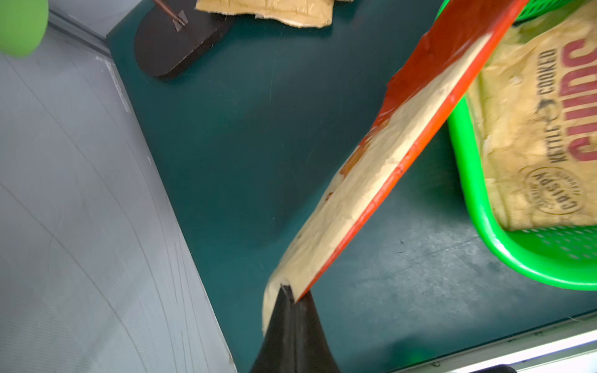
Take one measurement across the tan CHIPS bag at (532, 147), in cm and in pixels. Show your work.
Real span ≈ 19.0 cm
Opposite edges: (532, 20), (532, 227)
Span in the image = 227 - 20 = 207 px
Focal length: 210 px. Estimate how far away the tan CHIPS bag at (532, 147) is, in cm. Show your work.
Depth = focal length × real span / span in the image = 210 × 19.0 / 207 = 19.3 cm
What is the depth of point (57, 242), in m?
0.255
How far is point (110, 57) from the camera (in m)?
0.411
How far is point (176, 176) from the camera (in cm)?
37.1
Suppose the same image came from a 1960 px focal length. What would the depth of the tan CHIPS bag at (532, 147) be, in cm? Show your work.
Depth = focal length × real span / span in the image = 1960 × 19.0 / 207 = 179.9 cm
